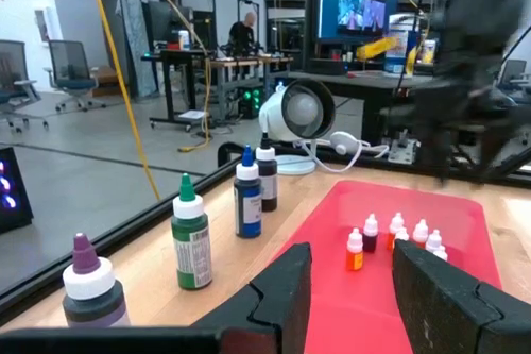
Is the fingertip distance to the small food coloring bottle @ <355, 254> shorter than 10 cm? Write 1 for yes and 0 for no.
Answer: 0
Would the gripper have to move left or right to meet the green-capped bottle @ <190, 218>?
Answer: left
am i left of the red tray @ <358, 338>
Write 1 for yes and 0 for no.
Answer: 1
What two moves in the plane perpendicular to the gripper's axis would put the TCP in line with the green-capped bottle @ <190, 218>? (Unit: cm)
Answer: left: 12.9 cm, down: 7.8 cm
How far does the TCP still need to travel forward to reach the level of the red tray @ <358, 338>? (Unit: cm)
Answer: 11.2 cm
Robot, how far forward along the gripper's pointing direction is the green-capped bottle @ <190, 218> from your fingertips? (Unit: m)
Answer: 0.194 m
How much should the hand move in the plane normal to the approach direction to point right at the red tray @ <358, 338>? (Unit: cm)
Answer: right: 2.1 cm, down: 14.1 cm
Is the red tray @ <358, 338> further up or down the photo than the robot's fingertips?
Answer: down
